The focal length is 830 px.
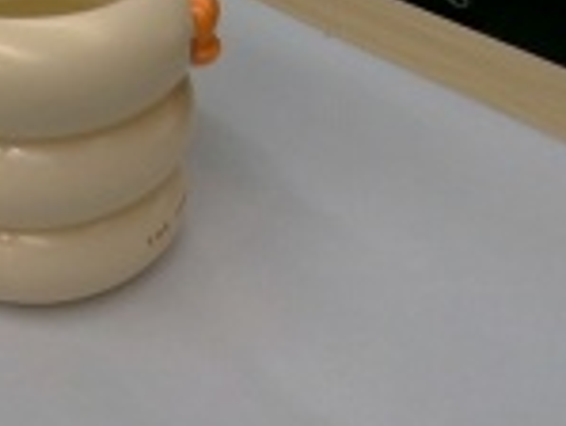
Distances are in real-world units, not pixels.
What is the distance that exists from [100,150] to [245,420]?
8.8 centimetres

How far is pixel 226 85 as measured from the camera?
0.377 meters

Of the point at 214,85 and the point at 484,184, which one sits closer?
the point at 484,184

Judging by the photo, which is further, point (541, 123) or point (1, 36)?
point (541, 123)

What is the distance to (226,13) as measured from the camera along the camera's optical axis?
429 mm

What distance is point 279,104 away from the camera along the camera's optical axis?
0.372m

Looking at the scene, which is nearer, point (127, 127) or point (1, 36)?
point (1, 36)

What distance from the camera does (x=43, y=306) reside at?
0.860 feet

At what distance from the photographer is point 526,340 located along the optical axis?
0.932 ft

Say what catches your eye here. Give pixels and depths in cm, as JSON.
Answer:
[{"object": "cream holder", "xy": [32, 112], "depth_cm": 20.9}]

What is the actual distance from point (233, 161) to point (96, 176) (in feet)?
0.360

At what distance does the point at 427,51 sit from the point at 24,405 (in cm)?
30.9

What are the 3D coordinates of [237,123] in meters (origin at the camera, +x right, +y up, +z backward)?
(-0.020, 0.037, -0.356)

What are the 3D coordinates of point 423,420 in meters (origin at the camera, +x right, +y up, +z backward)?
(0.040, -0.061, -0.252)

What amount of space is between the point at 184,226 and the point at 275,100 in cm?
9.4

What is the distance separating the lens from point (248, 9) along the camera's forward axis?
0.436 meters

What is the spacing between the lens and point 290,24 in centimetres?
42.6

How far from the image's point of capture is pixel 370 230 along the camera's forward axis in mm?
315
